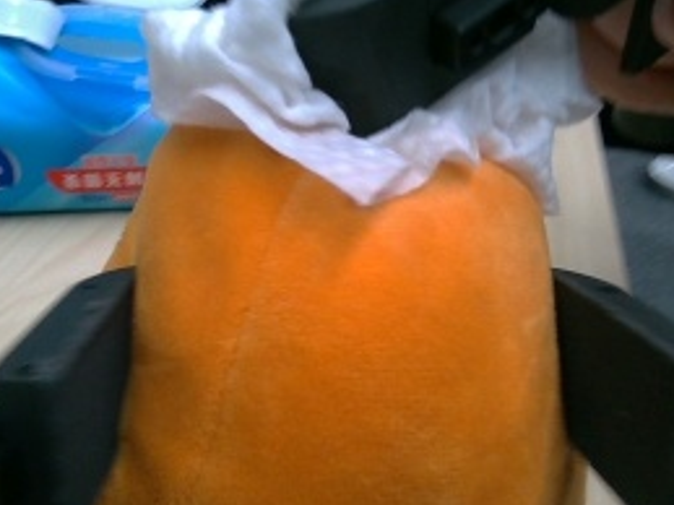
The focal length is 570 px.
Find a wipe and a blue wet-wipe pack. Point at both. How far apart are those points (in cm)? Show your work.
Wipe: at (230, 74), depth ≈ 7.6 cm
Blue wet-wipe pack: at (29, 134), depth ≈ 25.5 cm
Offset in the image plane ≈ 11.5 cm
Depth offset = 25.5 − 7.6 = 17.9 cm
Distance = √(offset in the image plane² + depth offset²) = √(11.5² + 17.9²) = 21.3 cm
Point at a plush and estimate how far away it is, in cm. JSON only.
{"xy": [344, 441], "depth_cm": 6.7}
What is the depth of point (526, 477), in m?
0.07
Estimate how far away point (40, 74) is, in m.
0.26
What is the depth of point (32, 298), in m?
0.24
